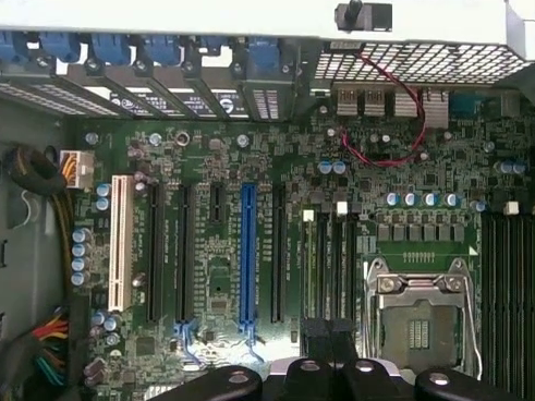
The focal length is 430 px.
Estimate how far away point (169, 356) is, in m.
0.28
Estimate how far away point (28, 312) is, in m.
0.25
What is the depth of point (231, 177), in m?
0.29
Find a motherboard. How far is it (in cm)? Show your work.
Pixel: (223, 232)
Edges: (76, 269), (486, 246)
Span in the image = √((486 - 76)² + (269 - 246)²) = 411 px
Actual span ≈ 27.5 cm
Distance from the camera = focal length × actual span / span in the image = 430 × 27.5 / 411 = 28.8 cm
